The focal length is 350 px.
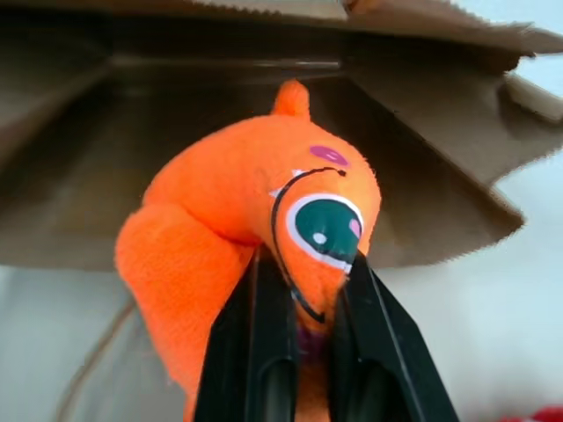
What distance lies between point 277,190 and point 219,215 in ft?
0.088

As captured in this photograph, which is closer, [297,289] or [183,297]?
[297,289]

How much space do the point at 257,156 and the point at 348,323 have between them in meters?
0.045

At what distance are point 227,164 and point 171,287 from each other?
0.120 ft

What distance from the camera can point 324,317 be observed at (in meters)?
0.067

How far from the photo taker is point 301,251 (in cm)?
6.8

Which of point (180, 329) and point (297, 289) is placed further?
point (180, 329)

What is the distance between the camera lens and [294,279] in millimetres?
68

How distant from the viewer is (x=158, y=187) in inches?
4.44

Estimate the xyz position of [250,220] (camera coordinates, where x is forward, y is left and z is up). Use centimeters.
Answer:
(8.5, 0.7, -0.2)

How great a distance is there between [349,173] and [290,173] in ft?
0.045

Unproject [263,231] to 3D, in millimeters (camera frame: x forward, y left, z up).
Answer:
(79, 3, -5)

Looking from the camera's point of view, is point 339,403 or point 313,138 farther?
point 313,138

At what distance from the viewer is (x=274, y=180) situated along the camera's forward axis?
0.253 ft

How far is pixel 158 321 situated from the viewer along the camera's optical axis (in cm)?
9.6

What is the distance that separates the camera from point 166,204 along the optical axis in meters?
0.107

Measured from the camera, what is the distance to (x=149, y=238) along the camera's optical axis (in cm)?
9.8

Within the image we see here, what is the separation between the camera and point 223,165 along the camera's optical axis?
3.76 inches

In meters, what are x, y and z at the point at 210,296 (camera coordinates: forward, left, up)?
(0.092, 0.018, -0.023)

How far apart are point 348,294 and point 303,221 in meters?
0.017
